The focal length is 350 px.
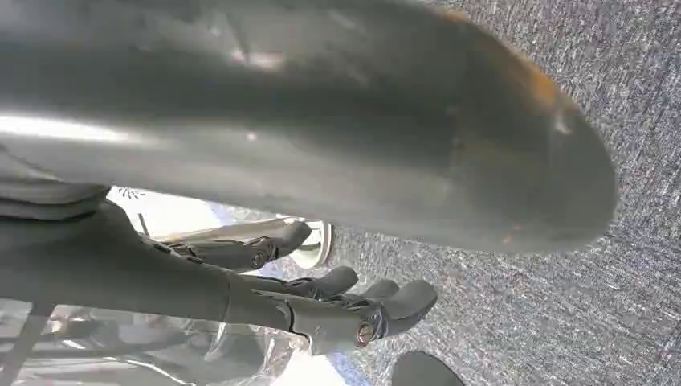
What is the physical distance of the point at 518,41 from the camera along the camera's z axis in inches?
24.12

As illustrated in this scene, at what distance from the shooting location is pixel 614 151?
53.2 cm

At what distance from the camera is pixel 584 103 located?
0.551m
